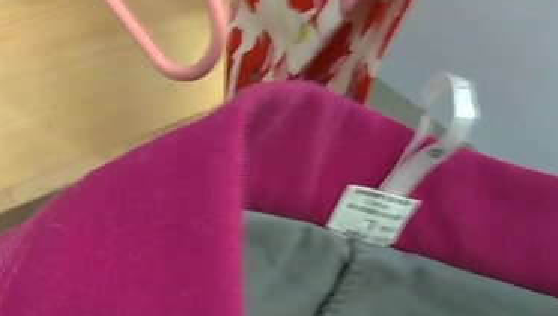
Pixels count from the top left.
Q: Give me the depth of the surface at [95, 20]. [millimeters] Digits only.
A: 490
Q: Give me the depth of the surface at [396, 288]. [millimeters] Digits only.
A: 272
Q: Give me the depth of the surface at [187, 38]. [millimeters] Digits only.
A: 526
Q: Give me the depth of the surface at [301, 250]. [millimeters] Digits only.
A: 269
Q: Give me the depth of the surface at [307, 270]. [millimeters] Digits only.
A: 269
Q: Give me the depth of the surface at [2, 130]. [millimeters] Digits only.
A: 430
